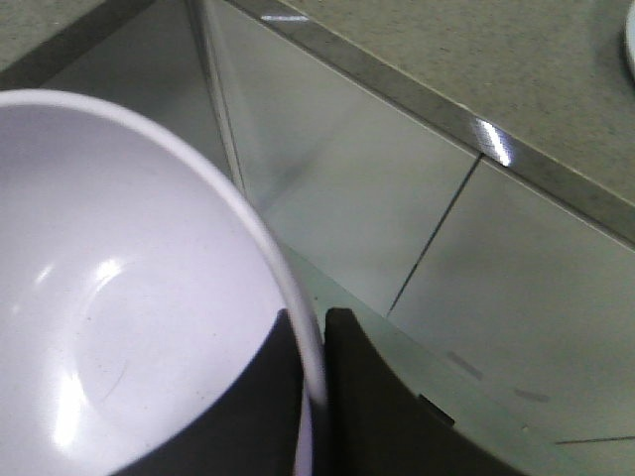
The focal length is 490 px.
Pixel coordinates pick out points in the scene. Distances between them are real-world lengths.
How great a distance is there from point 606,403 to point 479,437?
0.441m

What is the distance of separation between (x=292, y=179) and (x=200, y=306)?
0.708m

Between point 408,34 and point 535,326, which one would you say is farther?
point 535,326

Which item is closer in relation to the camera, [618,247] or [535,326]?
[618,247]

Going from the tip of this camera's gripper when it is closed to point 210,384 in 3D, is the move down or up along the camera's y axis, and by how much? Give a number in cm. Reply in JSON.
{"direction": "down", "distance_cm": 1.9}

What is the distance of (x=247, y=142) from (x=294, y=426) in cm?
81.2

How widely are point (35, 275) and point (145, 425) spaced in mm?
57

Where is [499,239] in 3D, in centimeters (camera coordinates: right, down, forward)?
(21.5, 2.0, 57.9)

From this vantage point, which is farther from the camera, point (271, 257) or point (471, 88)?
point (471, 88)

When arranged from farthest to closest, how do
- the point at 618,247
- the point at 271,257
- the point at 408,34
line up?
the point at 408,34, the point at 618,247, the point at 271,257

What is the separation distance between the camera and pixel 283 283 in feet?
0.326

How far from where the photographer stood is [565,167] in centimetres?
39.9

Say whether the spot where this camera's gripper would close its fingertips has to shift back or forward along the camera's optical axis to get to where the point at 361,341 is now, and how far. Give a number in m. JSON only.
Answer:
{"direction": "back", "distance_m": 0.022}

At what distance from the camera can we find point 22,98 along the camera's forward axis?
0.110 metres

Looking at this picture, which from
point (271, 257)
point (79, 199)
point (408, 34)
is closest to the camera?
point (271, 257)

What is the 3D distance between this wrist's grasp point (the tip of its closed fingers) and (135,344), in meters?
0.066

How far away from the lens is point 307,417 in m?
0.103

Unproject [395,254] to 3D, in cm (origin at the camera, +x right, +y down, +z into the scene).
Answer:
(13.3, 5.3, 82.3)

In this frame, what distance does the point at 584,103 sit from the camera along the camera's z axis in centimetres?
42.0

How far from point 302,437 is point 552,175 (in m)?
0.385

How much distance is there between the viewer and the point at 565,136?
0.407 m

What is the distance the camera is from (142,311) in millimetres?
154

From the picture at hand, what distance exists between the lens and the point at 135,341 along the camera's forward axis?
6.07 inches

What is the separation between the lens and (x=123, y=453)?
15.0cm

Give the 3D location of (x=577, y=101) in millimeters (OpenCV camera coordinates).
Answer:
(223, -103, 421)

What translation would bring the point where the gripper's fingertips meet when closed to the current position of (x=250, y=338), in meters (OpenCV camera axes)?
(-0.019, 0.004, 0.024)

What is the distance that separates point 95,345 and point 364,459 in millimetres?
121
